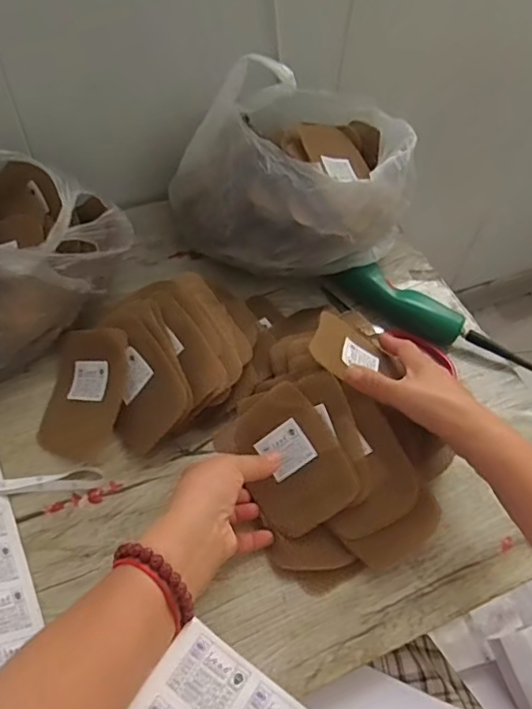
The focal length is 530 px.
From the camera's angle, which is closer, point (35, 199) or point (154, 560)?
point (154, 560)

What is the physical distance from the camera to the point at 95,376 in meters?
0.54

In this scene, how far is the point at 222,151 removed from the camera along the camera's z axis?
1.939 ft

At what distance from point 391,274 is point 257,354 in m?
0.24

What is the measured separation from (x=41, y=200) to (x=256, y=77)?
272 millimetres

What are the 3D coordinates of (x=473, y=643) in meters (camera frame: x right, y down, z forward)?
(0.355, 0.496, 0.916)

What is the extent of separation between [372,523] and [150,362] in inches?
9.95

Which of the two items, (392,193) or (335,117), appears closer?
(392,193)

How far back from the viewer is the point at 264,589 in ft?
1.50

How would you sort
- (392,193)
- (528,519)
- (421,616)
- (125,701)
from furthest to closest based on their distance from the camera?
(392,193), (421,616), (528,519), (125,701)

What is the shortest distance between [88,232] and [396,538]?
1.423ft

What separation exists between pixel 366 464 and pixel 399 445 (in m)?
0.04

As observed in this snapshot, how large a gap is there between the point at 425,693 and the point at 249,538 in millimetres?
189

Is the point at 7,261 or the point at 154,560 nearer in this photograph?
the point at 154,560

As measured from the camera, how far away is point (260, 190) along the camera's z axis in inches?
22.77

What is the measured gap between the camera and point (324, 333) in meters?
0.50

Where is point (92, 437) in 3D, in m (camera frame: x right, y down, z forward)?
(-0.171, 0.081, 0.527)

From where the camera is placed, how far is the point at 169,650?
325 mm

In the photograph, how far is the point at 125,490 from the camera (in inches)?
19.82

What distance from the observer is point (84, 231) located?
0.57 metres

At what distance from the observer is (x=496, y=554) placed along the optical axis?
0.49 metres

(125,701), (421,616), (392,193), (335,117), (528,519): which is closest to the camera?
(125,701)

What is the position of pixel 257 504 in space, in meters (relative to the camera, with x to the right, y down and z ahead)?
(-0.008, 0.136, 0.485)
